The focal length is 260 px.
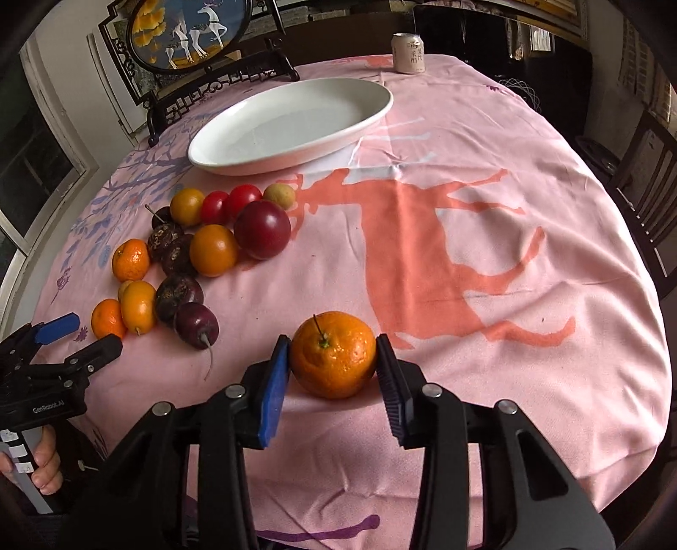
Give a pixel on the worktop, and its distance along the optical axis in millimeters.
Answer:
[508,212], 156 millimeters

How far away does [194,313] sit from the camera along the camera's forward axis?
0.457 ft

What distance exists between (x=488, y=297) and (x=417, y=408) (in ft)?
0.301

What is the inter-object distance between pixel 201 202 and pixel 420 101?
0.305m

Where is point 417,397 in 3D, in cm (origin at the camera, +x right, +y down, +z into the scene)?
(2.7, 3.9, 7.5)

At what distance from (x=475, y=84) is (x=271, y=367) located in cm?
50.1

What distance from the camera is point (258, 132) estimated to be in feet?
0.966

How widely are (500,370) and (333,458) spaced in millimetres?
91

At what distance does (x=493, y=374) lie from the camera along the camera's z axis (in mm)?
105

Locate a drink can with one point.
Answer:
(408, 53)

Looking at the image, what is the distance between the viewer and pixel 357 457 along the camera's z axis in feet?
0.315

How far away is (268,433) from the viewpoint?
0.066m

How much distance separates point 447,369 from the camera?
11.4cm

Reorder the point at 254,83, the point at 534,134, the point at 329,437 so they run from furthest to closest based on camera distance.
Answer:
the point at 254,83 > the point at 534,134 > the point at 329,437

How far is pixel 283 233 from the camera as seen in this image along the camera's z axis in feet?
0.542

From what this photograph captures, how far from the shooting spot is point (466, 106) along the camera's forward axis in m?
0.263

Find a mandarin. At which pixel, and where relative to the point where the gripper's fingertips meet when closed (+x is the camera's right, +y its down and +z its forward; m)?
(333,354), offset (-0.002, -0.004, -0.025)

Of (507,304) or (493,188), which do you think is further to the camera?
(493,188)

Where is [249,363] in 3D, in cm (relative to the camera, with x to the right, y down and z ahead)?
(-4.9, 5.0, 13.8)

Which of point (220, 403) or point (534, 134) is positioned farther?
point (534, 134)
